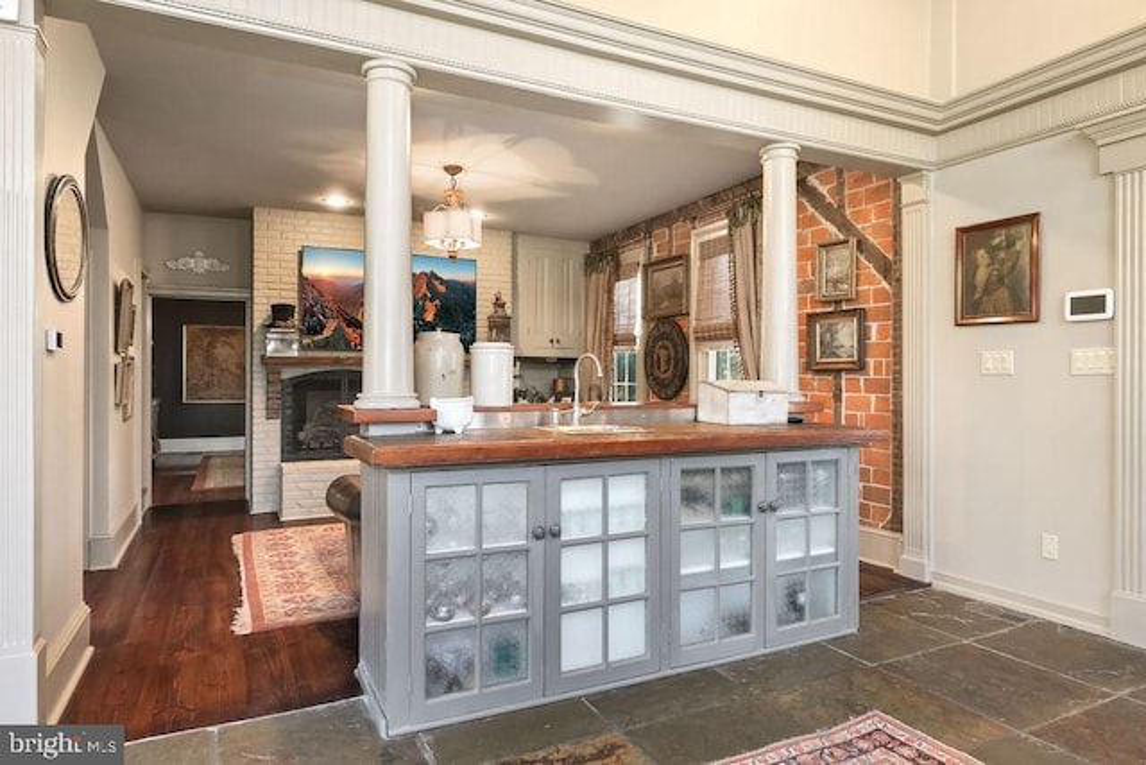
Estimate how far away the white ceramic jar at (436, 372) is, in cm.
305.1
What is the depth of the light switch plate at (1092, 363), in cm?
325.6
